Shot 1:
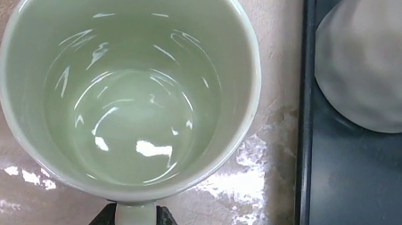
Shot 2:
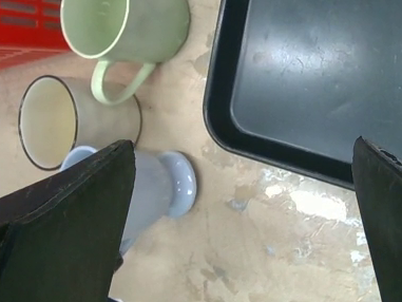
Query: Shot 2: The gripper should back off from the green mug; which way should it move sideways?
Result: right
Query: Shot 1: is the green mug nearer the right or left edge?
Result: left
